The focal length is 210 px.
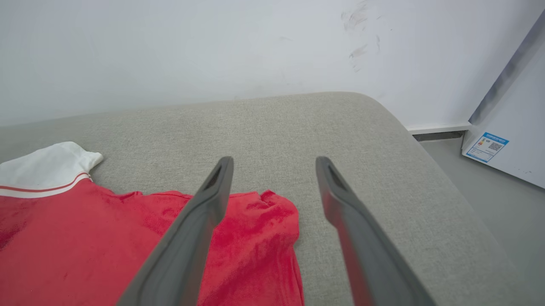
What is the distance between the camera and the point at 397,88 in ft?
2.091

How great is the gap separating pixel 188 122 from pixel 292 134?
191mm

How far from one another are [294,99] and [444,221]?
0.317 m

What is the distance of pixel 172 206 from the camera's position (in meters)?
0.225

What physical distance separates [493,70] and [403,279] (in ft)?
3.026

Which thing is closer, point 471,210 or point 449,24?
point 471,210

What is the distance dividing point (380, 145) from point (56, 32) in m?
0.748

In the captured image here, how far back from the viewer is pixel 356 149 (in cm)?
31.1

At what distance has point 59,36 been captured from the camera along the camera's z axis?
47.2 cm

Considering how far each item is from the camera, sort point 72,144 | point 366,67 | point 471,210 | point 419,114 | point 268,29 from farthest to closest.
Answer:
point 419,114
point 366,67
point 268,29
point 72,144
point 471,210

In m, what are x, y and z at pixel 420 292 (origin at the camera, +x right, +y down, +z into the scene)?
(0.038, 0.036, 0.051)

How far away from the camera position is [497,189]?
0.624m

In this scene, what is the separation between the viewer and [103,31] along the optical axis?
0.476 metres

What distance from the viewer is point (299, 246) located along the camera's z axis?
213mm

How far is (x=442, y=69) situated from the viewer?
0.608m

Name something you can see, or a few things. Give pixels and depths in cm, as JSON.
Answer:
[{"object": "sticker", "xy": [487, 146], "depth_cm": 65.0}, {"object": "pale wall", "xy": [213, 46], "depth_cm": 51.9}]

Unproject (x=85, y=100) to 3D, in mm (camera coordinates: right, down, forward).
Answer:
(-541, -145, 586)

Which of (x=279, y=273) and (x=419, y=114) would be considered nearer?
(x=279, y=273)
